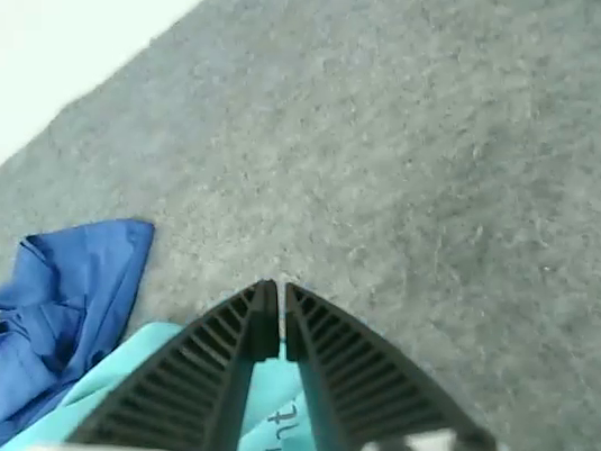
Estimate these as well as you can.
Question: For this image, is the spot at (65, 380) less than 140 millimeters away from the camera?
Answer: No

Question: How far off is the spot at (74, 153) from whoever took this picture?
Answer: 18.8 inches

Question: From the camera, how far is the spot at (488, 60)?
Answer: 13.9 inches

